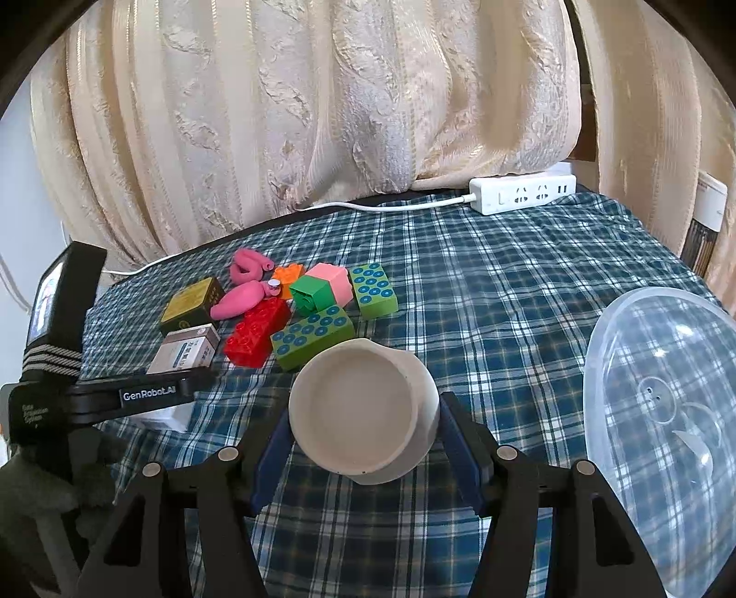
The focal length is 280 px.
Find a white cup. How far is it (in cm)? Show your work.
Position in the image: (363, 416)
Opposite edges: (290, 390), (437, 432)
Size in pixels = √((437 − 290)² + (432 − 390)²) = 153 px
Physical size ≈ 5.8 cm
Distance from the camera = focal length × physical size / size in pixels = 280 × 5.8 / 153 = 10.6 cm
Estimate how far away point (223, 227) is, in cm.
48.8
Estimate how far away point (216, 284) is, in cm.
28.2
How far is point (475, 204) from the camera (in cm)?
32.7
